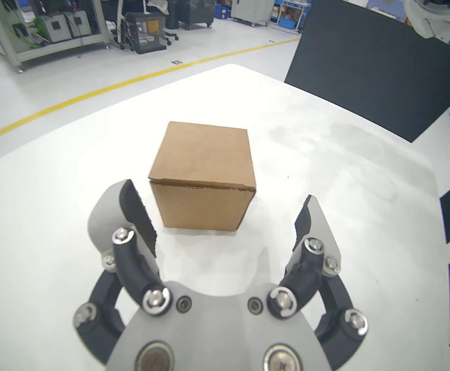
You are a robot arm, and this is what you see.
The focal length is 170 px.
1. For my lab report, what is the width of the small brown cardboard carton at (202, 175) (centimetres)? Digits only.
8.1
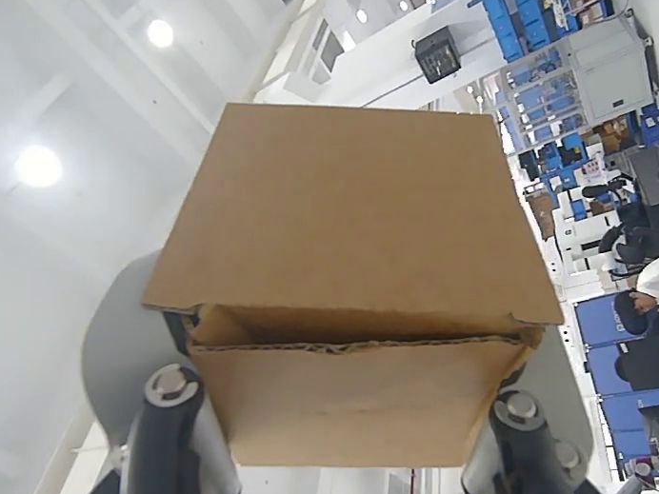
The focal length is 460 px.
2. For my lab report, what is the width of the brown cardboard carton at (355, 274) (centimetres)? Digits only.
8.6
